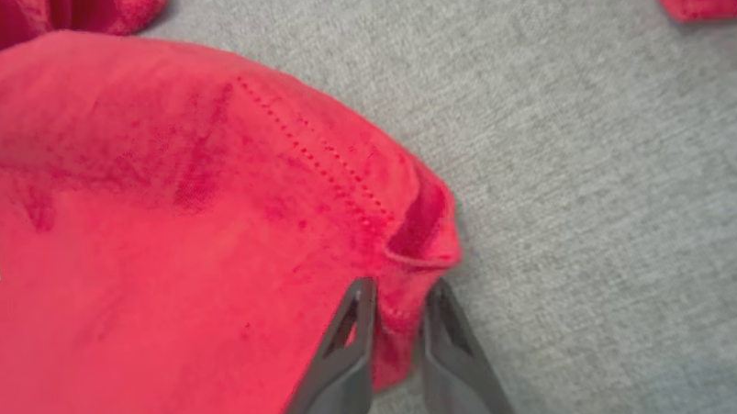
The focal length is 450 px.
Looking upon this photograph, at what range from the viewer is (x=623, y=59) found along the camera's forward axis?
95 millimetres

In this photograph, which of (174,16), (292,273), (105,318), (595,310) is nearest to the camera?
(595,310)

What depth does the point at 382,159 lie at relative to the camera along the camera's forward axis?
0.100 meters

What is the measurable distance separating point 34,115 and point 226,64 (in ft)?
0.188

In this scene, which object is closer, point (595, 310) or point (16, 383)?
point (595, 310)

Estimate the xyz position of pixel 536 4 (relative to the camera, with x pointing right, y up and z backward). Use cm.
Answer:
(3.9, 4.6, -10.7)

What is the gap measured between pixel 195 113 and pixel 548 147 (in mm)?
82

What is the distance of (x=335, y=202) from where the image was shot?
10.2 centimetres

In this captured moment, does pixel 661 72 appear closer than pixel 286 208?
Yes

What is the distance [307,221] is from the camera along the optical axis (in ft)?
0.356

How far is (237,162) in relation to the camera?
11.5cm

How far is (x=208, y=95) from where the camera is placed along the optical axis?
110 mm

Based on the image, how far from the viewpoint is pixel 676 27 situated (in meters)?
0.092

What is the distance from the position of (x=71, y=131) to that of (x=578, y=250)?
0.128 metres

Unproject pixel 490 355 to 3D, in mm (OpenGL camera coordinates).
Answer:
(25, -30, -89)

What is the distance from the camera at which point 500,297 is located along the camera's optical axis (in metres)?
0.091

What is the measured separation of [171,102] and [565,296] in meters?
0.100

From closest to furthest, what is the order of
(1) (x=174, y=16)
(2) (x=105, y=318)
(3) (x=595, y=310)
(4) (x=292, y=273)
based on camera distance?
(3) (x=595, y=310) → (4) (x=292, y=273) → (2) (x=105, y=318) → (1) (x=174, y=16)

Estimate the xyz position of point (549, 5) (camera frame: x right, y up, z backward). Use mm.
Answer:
(41, 46, -106)

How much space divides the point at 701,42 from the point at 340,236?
0.273 feet

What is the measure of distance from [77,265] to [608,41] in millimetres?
156

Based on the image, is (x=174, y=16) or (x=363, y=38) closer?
(x=363, y=38)

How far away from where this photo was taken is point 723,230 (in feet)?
0.258
